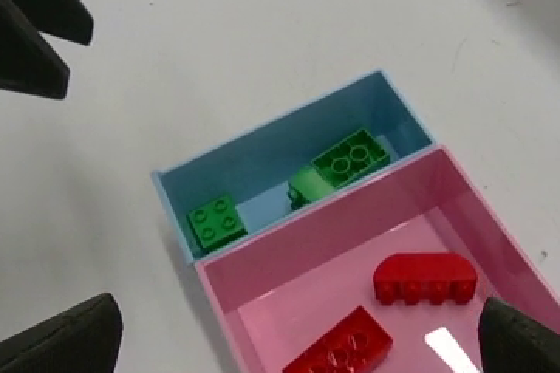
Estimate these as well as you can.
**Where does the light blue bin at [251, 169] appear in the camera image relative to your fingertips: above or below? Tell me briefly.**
In the camera image, the light blue bin at [251, 169] is above the fingertips.

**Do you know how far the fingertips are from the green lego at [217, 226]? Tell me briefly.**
Something like 11.1 in.

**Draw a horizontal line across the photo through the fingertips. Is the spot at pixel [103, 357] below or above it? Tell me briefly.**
In the photo, the spot at pixel [103, 357] is below the fingertips.

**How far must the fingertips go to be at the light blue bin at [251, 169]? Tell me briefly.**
About 11.4 in.

